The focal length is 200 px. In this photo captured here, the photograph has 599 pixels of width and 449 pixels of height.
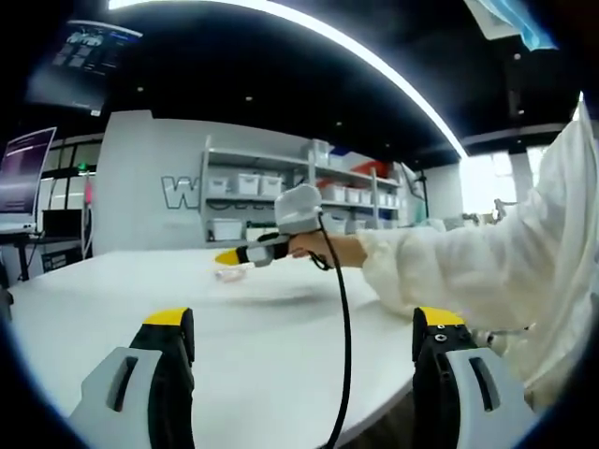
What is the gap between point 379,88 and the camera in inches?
93.13

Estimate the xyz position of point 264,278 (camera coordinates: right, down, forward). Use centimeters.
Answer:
(-9.9, 13.8, 48.5)

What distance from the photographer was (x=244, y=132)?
9.305ft

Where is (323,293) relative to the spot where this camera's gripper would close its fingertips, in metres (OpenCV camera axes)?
(0.041, 0.084, 0.244)

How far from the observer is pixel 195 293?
33.2 cm

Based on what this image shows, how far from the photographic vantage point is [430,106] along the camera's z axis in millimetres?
1926

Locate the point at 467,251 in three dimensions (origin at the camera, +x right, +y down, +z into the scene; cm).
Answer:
(22.0, 3.7, 19.6)

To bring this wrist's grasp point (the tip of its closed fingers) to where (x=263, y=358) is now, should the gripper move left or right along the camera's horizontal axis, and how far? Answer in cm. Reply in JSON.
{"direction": "left", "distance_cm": 3.6}

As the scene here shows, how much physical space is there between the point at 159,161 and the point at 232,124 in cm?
128.0

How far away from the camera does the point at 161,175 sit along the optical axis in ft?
6.948

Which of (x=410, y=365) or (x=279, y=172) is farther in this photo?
(x=279, y=172)

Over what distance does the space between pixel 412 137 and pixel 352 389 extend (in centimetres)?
461.0

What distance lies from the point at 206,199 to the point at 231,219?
0.438 m

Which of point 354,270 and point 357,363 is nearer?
point 357,363

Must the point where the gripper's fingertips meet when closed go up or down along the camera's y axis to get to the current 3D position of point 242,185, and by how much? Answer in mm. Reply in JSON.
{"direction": "up", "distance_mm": 509}

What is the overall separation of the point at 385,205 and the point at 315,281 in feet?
11.353

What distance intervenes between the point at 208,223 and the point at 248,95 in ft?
6.493

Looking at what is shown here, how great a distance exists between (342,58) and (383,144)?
2.447 meters

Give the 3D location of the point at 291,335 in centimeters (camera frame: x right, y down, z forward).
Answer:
(-1.4, 13.3, 21.0)

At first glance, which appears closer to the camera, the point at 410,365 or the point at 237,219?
the point at 410,365

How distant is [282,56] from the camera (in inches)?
72.16

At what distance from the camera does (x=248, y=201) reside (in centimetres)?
269.2

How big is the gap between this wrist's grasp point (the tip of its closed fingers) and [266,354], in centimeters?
9.9

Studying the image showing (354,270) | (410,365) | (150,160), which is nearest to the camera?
(410,365)

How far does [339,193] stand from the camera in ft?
9.806

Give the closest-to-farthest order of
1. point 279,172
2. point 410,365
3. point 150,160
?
point 410,365 < point 150,160 < point 279,172

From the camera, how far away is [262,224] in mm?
2666
